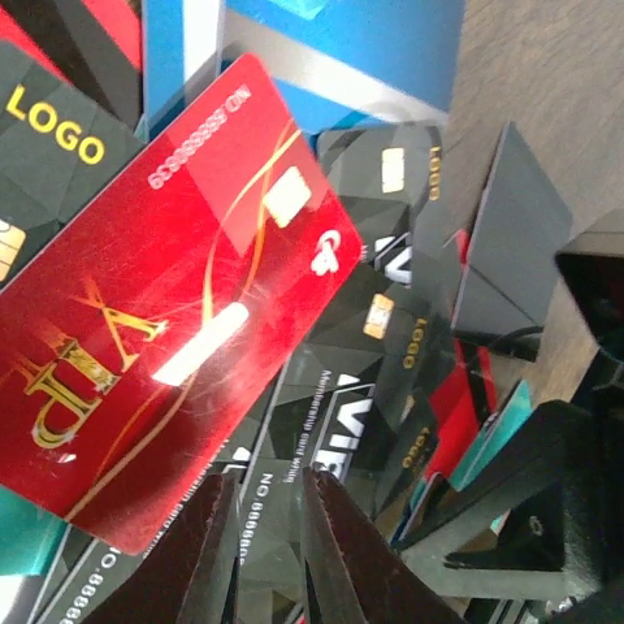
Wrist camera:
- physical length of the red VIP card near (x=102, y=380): 3.3 inches
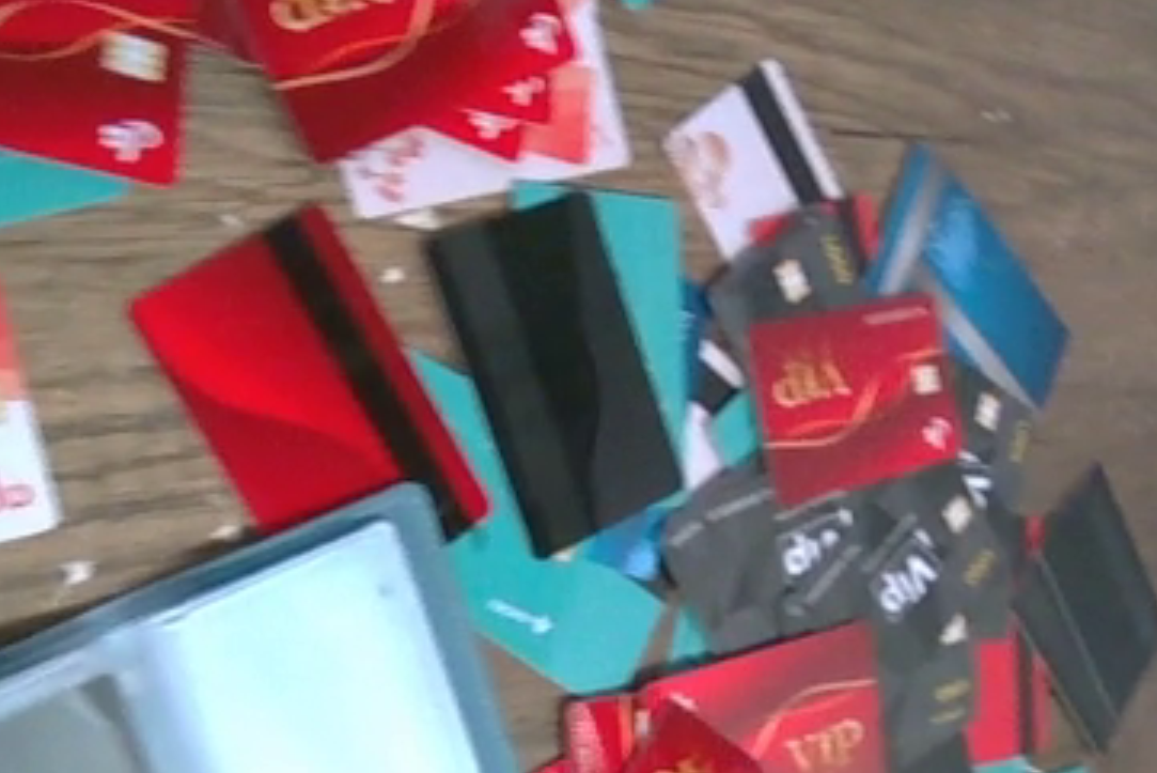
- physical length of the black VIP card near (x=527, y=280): 3.3 inches
